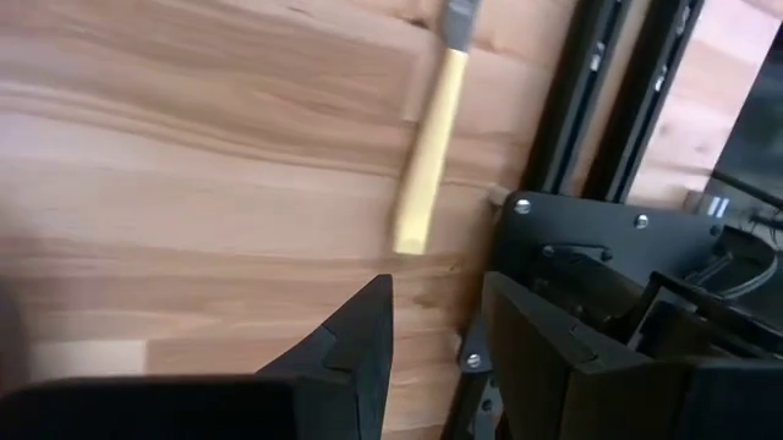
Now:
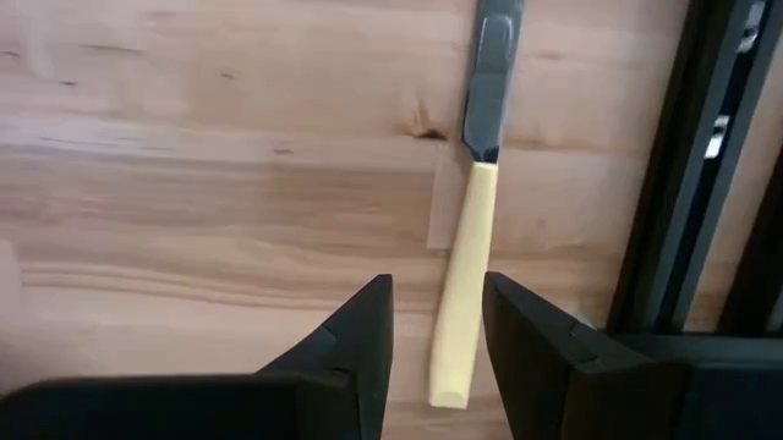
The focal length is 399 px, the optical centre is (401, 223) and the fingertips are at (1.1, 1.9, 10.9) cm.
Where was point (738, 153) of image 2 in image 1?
[606, 74]
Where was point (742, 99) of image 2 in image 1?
[614, 28]
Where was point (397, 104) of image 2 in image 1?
out of view
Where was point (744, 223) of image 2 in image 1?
[599, 131]
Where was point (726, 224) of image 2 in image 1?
[591, 131]
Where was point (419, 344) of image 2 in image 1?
[384, 205]
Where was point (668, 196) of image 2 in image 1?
[566, 97]
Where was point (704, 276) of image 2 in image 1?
[576, 167]
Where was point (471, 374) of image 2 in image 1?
[427, 227]
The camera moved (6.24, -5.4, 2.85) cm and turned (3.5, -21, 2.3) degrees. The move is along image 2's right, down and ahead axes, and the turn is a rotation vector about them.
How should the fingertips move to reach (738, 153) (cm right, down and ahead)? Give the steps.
Same point in image 1: (606, 74)
Lens distortion: small
Without the rotation = (606, 74) rotated by (-3.5, 21, -2.3) degrees = (828, 45)
Parallax in y = 45 - 153 = -108 px
Pixels from centre = 45 - 223 = -178 px
Depth = (focal length * move down - pixels from centre * move ahead) / parallax = (399 * (-5.4) - (-178) * 2.85) / (-108) = (-2154.6 - (-507.3)) / (-108) = -1647.3 / (-108) = 15.3 cm
Right of the camera ~ 13.1 cm
Down from the camera ~ -2.7 cm
Offset = (right, down, depth) - fingertips = (13.1, -2.7, 15.3) - (1.1, 1.9, 10.9) = (12.0, -4.6, 4.4) cm
Between the fingers? no
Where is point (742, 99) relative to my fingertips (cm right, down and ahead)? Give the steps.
Same point in image 1: (614, 28)
Lens distortion: small
Without the rotation = (614, 28) rotated by (-3.5, 21, -2.3) degrees = (836, -15)
Parallax in y = -15 - 99 = -114 px
Pixels from centre = -15 - 223 = -238 px
Depth = (focal length * move down - pixels from centre * move ahead) / parallax = (399 * (-5.4) - (-238) * 2.85) / (-114) = (-2154.6 - (-678.3)) / (-114) = -1476.3 / (-114) = 12.9 cm
Right of the camera ~ 11.2 cm
Down from the camera ~ -4.1 cm
Offset = (right, down, depth) - fingertips = (11.2, -4.1, 12.9) - (1.1, 1.9, 10.9) = (10.1, -6.0, 2.0) cm
Between the fingers? no
